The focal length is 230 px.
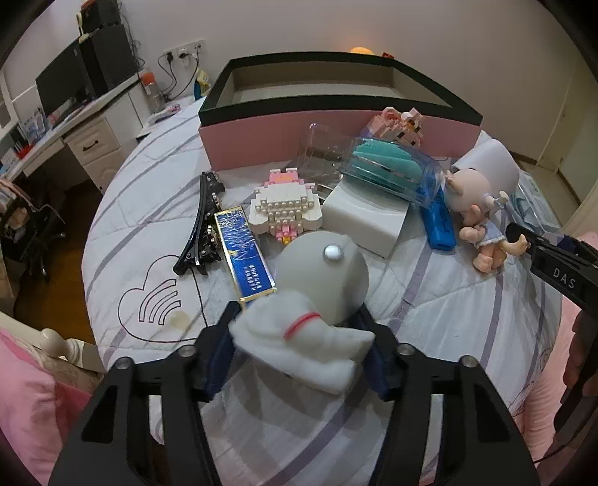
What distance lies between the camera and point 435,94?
209mm

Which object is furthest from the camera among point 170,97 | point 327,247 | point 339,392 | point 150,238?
point 170,97

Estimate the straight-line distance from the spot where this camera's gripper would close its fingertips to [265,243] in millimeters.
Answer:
41

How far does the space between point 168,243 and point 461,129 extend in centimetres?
28.0

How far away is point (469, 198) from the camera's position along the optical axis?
4.58 inches

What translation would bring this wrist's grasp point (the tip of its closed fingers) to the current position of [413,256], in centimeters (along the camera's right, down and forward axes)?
(7.6, -2.8, 0.1)

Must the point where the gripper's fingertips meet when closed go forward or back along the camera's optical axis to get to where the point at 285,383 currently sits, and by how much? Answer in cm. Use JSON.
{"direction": "back", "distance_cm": 3.4}

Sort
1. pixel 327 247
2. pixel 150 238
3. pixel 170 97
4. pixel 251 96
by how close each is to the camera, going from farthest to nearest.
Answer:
pixel 170 97 > pixel 251 96 > pixel 150 238 > pixel 327 247

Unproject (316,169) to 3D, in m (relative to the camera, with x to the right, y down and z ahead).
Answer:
(0.017, -0.055, 0.159)

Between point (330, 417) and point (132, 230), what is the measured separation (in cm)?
18.6

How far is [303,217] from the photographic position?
5.13 inches

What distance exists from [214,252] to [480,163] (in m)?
0.20

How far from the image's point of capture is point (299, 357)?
7.6cm

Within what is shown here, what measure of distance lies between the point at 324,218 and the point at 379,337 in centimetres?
7.9

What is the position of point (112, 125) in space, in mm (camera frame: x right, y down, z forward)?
(-779, -521, 655)

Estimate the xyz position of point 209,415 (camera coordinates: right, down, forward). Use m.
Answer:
(-0.042, 0.085, 0.087)

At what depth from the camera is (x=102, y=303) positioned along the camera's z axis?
11.9 centimetres

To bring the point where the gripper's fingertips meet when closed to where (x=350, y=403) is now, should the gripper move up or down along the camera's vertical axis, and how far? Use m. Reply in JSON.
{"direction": "down", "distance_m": 0.040}

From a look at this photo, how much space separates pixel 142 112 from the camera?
867 millimetres

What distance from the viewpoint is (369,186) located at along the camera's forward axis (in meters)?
0.14

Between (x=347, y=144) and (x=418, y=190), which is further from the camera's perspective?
(x=347, y=144)

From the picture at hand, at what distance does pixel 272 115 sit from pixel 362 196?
89mm

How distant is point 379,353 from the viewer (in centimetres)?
7.5

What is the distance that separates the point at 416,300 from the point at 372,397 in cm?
6.0

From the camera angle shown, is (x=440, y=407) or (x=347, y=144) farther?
(x=347, y=144)

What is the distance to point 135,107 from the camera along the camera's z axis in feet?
2.62

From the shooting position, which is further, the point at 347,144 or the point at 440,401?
the point at 347,144
